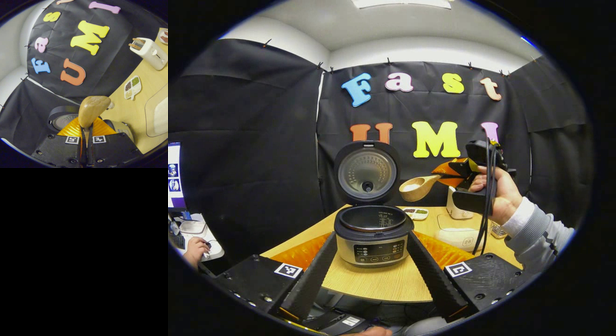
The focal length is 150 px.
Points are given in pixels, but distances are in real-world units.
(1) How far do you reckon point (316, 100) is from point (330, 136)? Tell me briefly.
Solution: Somewhere around 38.7 cm.
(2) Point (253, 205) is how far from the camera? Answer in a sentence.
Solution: That's 55.4 cm.
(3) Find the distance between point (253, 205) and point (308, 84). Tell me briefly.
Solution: Around 108.6 cm, point to point.
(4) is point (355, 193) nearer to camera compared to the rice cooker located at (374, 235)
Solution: No.
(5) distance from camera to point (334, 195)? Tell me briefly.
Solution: Around 105.9 cm.
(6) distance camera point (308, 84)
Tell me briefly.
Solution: Somewhere near 87.4 cm.
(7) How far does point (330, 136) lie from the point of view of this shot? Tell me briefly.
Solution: Looks like 102.5 cm.
